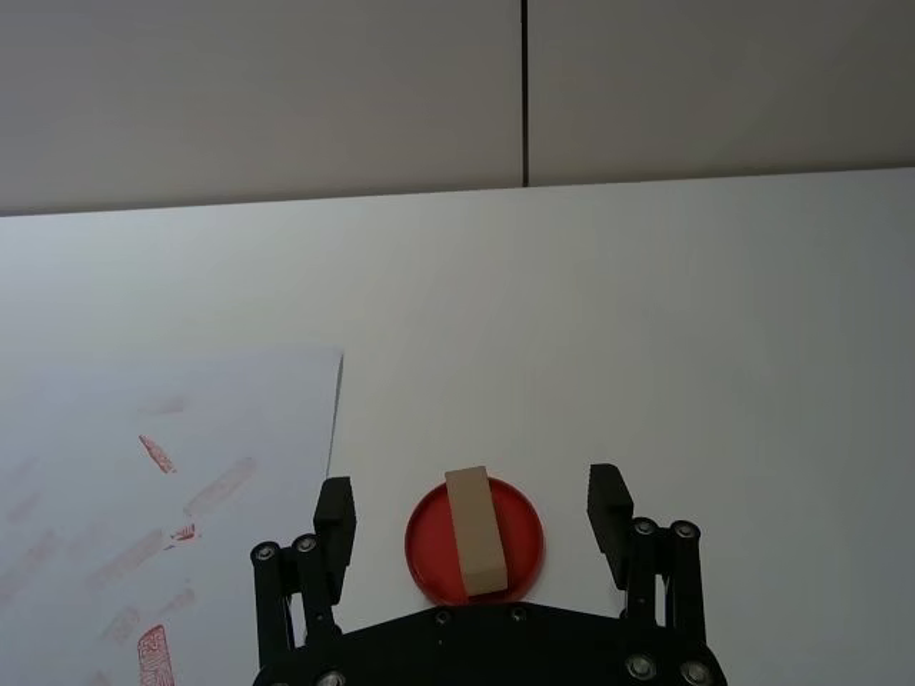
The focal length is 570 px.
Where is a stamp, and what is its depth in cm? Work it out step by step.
Pixel: (472, 530)
Edge pixels: (463, 468), (488, 592)
Size in the image = √((488 - 463)² + (592 - 468)²) = 126 px
Actual size ≈ 5.2 cm
Depth = focal length × actual size / size in the image = 570 × 5.2 / 126 = 23.5 cm
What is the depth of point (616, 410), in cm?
31.7
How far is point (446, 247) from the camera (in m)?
0.414
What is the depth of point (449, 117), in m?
0.419
